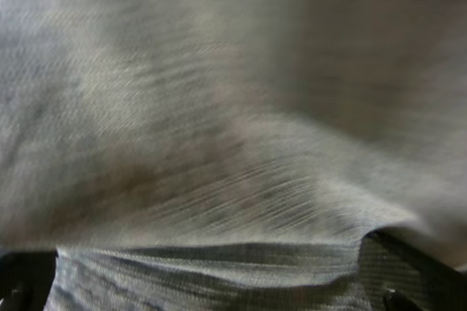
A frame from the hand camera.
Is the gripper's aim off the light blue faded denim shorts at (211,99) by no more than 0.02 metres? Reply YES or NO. NO
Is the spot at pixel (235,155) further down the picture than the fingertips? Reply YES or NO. NO.
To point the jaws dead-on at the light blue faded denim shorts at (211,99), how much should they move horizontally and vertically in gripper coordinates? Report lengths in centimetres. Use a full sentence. The alignment correction needed for the light blue faded denim shorts at (211,99) in the gripper's own frame is 0.1 centimetres to the right and 3.8 centimetres up.
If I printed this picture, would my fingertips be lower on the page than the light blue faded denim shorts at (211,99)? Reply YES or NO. YES.
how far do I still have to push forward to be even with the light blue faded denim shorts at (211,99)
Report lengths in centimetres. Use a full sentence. The gripper's remaining advance to be level with the light blue faded denim shorts at (211,99) is 2.2 centimetres.
